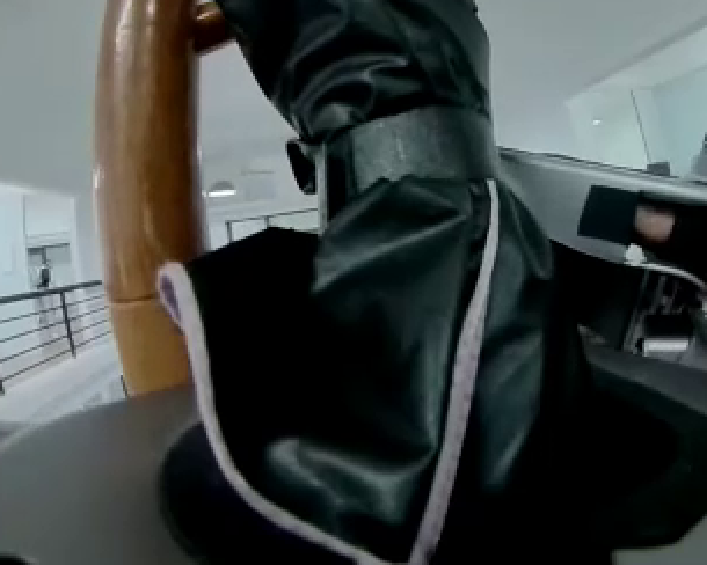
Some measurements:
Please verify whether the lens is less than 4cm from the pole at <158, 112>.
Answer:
no
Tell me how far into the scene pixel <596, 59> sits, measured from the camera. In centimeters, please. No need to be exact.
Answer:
around 227cm
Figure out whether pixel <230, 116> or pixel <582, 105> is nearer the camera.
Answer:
pixel <582, 105>
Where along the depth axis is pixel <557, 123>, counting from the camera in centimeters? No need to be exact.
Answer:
around 337cm
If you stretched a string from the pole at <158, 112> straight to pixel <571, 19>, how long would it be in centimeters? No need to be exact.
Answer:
around 373cm
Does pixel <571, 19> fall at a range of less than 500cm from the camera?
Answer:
yes
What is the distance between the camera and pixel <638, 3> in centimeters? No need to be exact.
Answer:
around 152cm
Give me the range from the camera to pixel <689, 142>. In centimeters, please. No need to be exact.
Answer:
around 260cm
